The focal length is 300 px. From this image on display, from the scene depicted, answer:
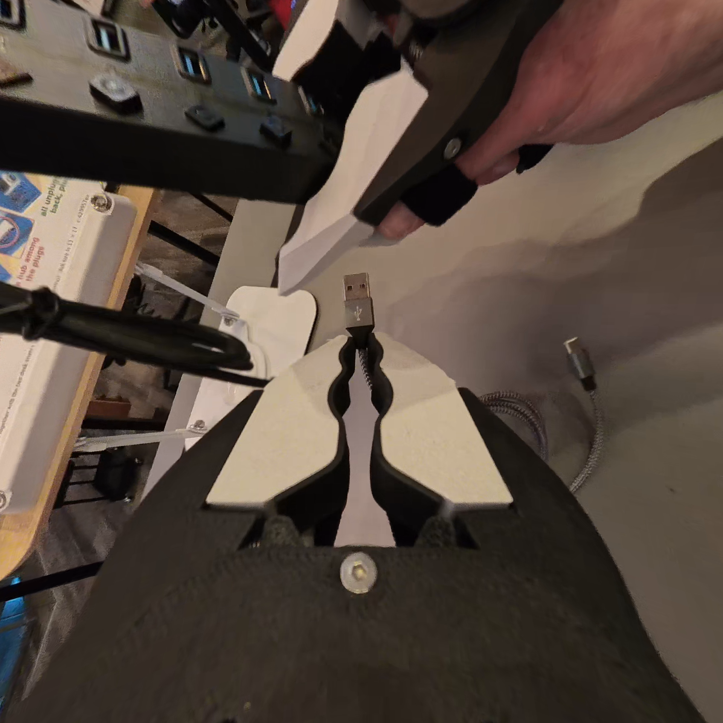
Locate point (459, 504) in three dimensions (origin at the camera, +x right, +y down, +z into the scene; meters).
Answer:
(0.020, 0.030, 0.063)

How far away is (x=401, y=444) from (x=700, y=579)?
18.7 cm

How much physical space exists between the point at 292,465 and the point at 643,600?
20.3 centimetres

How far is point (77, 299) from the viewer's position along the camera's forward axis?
7.43 inches

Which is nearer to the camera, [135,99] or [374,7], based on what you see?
[135,99]

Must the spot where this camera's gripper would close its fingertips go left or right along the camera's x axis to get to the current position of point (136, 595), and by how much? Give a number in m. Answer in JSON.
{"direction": "left", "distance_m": 0.037}

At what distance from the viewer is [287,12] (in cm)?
187.6

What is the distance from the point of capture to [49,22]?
82mm

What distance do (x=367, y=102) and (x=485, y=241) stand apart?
165 mm

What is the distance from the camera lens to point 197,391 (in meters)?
0.41

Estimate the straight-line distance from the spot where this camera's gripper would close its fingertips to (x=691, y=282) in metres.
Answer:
0.19

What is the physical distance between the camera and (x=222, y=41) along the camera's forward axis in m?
2.90

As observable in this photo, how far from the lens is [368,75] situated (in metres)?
0.13

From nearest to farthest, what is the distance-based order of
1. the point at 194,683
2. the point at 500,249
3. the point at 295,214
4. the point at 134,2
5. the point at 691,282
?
the point at 194,683, the point at 691,282, the point at 500,249, the point at 295,214, the point at 134,2

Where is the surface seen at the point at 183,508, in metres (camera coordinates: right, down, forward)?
(-0.036, 0.030, 0.062)

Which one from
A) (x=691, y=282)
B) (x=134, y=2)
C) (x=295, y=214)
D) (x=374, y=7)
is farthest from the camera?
(x=134, y=2)

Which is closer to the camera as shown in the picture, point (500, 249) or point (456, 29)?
point (456, 29)

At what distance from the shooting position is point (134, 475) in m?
2.02

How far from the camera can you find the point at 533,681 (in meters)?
0.04

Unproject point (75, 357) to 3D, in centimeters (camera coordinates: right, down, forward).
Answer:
(-18.5, -0.2, 19.7)

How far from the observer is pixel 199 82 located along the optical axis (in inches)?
3.89

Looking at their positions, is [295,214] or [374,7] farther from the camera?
[295,214]

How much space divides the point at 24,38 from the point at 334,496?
140mm

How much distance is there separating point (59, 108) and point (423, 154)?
95 mm

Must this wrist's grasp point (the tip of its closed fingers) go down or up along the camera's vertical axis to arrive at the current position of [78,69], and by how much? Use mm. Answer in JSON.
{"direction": "up", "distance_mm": 67}

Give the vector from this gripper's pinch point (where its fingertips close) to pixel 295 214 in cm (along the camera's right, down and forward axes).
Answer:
(-8.2, -17.1, 23.4)

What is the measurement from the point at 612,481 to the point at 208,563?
20.5 centimetres
